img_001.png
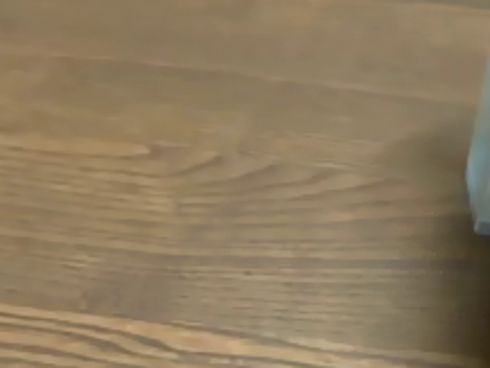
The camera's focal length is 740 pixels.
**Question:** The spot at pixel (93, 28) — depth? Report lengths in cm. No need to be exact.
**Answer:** ~52 centimeters

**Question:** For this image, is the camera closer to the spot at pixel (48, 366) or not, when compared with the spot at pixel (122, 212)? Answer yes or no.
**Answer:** yes

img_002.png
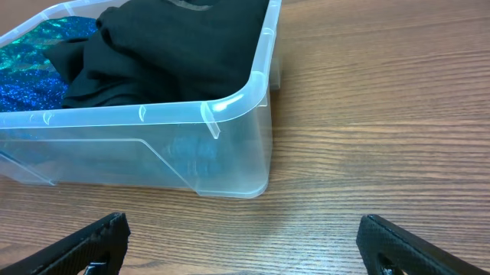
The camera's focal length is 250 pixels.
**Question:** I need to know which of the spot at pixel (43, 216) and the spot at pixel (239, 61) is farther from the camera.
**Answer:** the spot at pixel (43, 216)

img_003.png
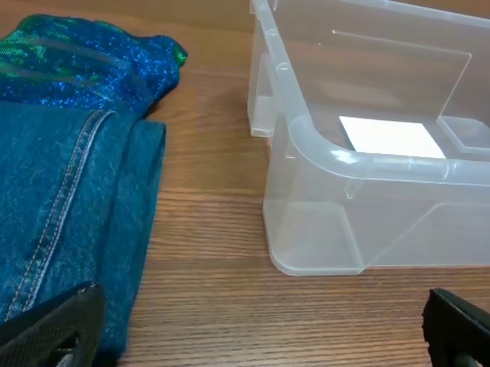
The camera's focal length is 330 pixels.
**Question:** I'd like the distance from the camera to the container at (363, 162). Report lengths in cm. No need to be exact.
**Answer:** ~15 centimeters

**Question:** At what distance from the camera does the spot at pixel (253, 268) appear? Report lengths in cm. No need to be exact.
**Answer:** ~26 centimeters

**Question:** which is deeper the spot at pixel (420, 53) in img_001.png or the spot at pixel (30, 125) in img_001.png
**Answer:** the spot at pixel (420, 53) in img_001.png

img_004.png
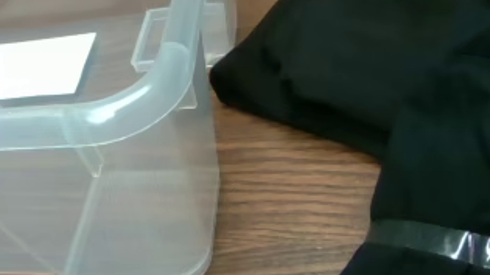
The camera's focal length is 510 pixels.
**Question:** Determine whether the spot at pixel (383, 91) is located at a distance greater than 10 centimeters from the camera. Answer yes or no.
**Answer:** yes

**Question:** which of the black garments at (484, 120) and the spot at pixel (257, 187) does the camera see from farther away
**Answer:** the spot at pixel (257, 187)

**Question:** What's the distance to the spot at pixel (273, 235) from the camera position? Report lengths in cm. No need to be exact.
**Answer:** ~26 centimeters

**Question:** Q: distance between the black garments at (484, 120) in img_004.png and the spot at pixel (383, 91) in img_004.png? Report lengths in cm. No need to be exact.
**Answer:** ~5 centimeters

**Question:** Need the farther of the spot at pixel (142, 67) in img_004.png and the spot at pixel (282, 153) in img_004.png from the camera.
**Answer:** the spot at pixel (142, 67) in img_004.png

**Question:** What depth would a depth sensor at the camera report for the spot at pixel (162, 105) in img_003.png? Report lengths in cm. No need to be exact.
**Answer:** ~39 centimeters

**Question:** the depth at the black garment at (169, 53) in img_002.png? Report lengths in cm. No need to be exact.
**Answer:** ~20 centimeters

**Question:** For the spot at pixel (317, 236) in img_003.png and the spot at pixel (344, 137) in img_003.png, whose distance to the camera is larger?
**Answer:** the spot at pixel (344, 137) in img_003.png

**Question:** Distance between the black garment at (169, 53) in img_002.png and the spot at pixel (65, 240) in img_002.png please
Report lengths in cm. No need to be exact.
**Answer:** ~16 centimeters

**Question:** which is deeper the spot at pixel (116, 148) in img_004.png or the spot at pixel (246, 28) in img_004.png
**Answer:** the spot at pixel (246, 28) in img_004.png

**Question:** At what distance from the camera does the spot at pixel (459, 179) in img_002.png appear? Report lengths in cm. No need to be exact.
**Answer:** ~22 centimeters

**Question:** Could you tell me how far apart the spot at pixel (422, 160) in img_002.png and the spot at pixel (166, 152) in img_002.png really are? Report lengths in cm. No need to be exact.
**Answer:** ~24 centimeters

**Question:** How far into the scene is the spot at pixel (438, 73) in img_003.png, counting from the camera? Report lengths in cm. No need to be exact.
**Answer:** ~41 centimeters

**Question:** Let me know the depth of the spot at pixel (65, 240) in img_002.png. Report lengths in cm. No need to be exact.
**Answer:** ~7 centimeters

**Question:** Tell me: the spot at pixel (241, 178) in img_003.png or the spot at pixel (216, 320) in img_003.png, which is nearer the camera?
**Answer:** the spot at pixel (216, 320) in img_003.png

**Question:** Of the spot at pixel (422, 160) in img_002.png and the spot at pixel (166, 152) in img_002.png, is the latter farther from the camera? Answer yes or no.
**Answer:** no

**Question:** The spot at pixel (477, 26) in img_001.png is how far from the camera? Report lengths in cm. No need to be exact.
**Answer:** ~57 centimeters

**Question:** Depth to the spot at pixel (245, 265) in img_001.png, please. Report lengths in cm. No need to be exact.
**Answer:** ~34 centimeters

